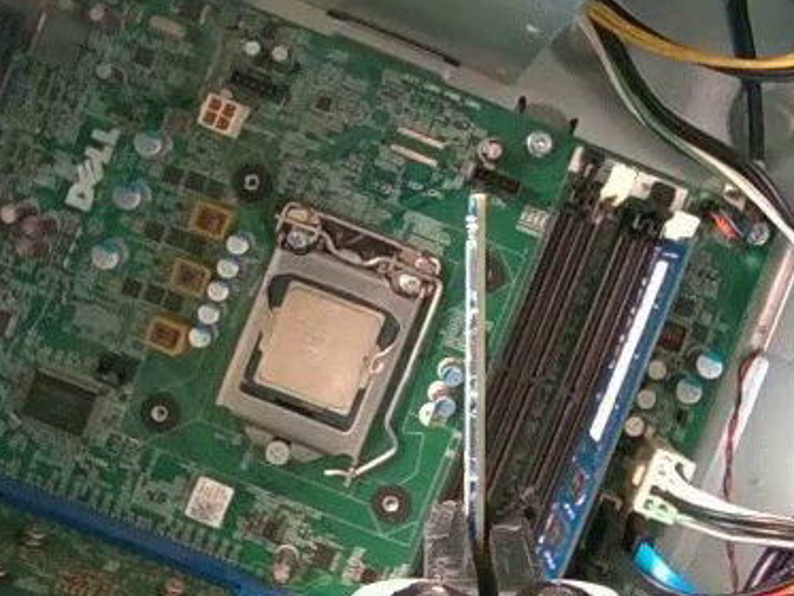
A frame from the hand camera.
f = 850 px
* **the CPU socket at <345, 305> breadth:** 5.0 cm
